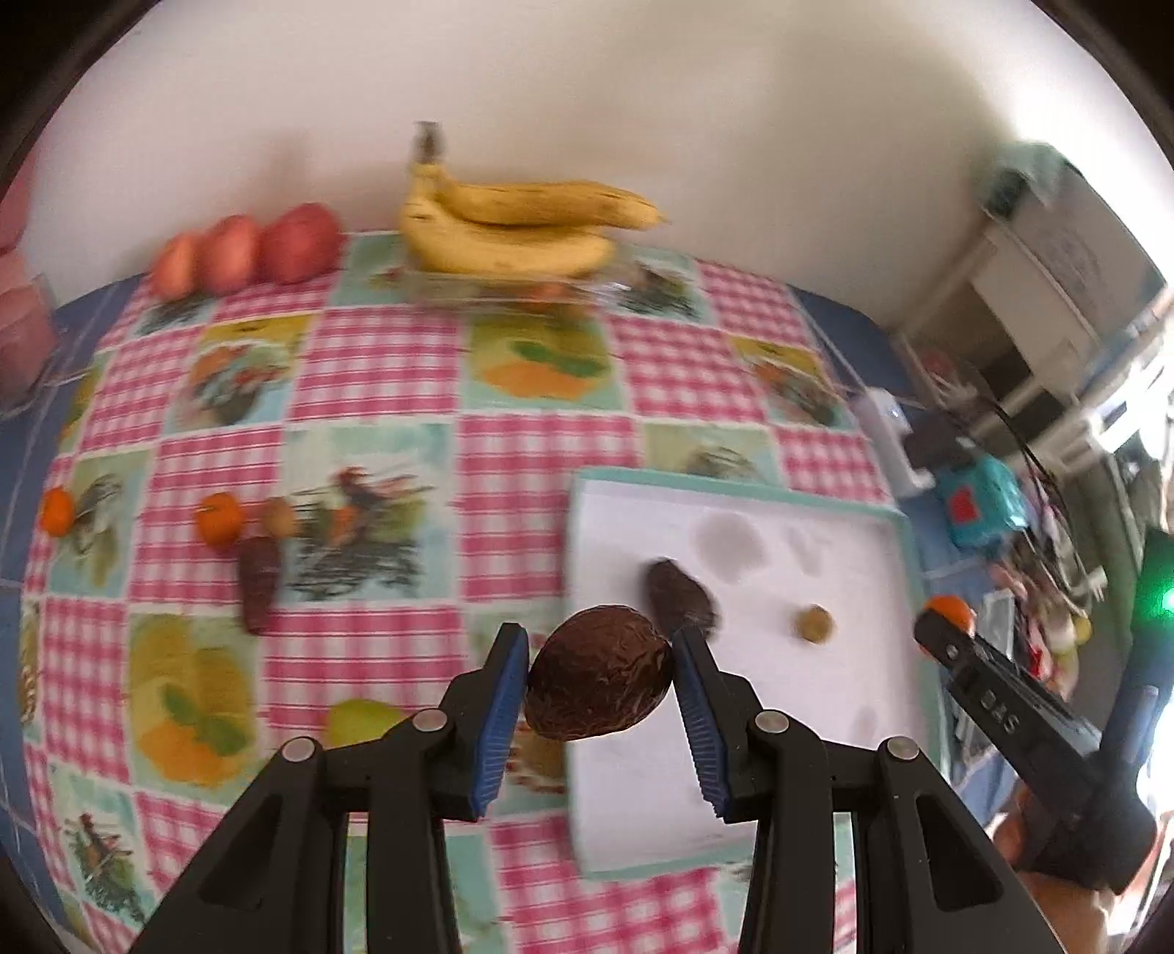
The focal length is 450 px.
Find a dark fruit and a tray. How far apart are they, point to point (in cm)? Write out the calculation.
Dark fruit: at (678, 599), depth ~ 24.5 cm
Tray: at (742, 497), depth ~ 30.2 cm
Offset across the image ~ 8.1 cm
Depth offset = 30.2 - 24.5 = 5.7 cm
Straight-line distance = sqrt(offset across the image**2 + depth offset**2) = sqrt(8.1**2 + 5.7**2) = 9.9 cm
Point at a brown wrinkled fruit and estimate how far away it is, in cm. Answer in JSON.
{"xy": [599, 680], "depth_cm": 10.9}
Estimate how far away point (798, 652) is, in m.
0.28
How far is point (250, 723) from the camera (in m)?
0.18
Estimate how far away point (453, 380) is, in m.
0.29
